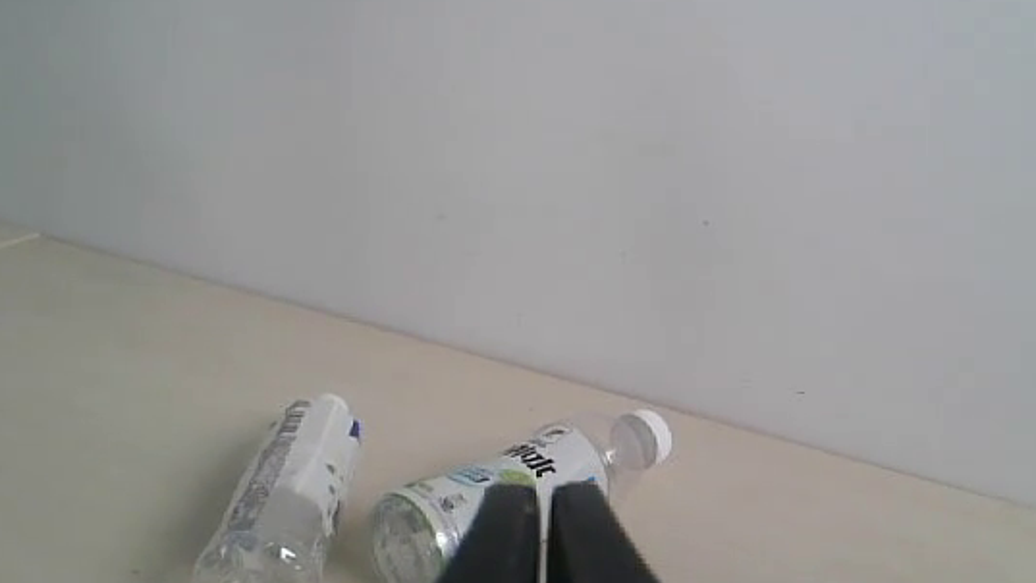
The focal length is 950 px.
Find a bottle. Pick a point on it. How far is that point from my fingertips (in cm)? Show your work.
Where the fingertips would meet: at (535, 542), depth ≈ 12.0 cm
Bottle: at (257, 576), depth ≈ 50.6 cm
Forward = object depth - fingertip depth = 50.6 - 12.0 = 38.6 cm
Right of the fingertips ≈ -14.9 cm
Down from the fingertips ≈ 12.0 cm
Total distance = √(forward² + right² + down²) = √(38.6² + (-14.9)² + 12.0²) = 43.1 cm
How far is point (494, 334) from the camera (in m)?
0.87
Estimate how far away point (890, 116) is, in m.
0.66
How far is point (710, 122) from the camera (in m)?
0.71
